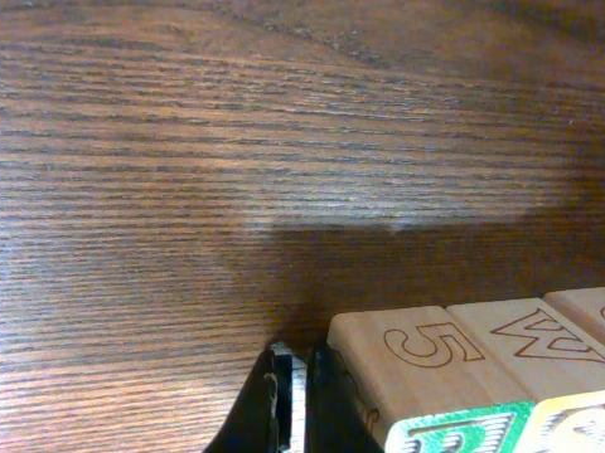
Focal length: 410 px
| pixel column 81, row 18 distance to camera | 59 millimeters |
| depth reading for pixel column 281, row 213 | 82 millimeters |
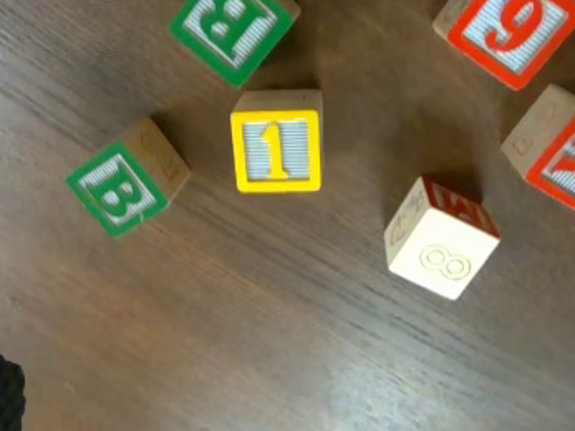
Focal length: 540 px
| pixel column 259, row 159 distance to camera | 190 millimeters |
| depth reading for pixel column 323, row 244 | 237 millimeters |
